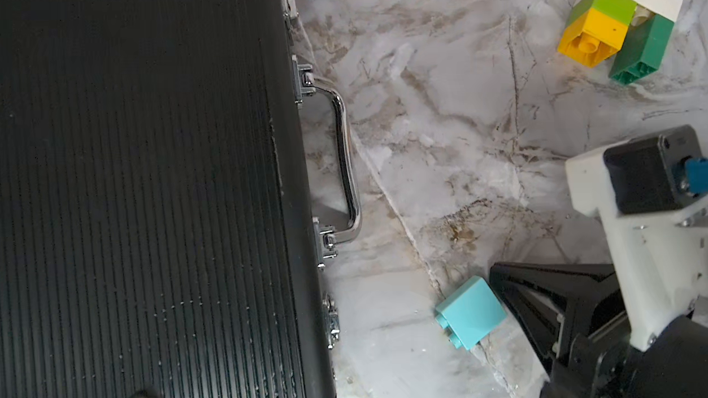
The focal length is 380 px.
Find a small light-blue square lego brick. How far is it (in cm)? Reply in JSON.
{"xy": [471, 312], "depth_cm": 27.1}
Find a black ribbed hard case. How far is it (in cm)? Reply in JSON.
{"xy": [108, 167], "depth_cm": 21.2}
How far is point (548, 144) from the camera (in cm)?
30.3
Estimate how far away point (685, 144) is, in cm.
16.4
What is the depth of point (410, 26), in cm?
30.3
